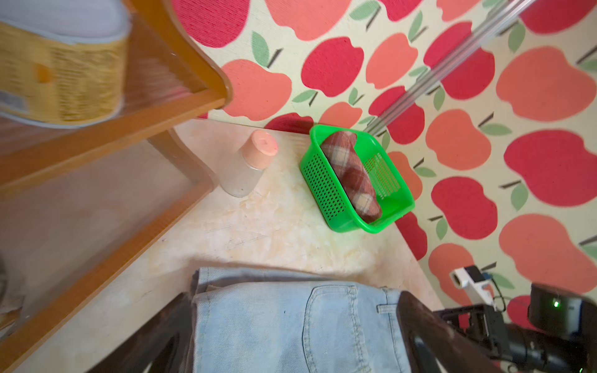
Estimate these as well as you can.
Depth reading at the surface at 309,230, in inches? -> approx. 17.5in
How much distance lies between the surface at 269,169 and the surface at 247,220, point to point, in inches? -> approx. 5.4in
Tell me the distance between the surface at 496,268 and the surface at 488,164. I need it in inches. -> approx. 11.0in
please estimate depth for the surface at 101,224
I need it in inches. -> approx. 9.4in
Can you tell how far the surface at 247,220 is from the camera, in inches? -> approx. 14.4in
Distance between the surface at 309,230 and the surface at 101,224 please
I need it in inches. -> approx. 13.0in
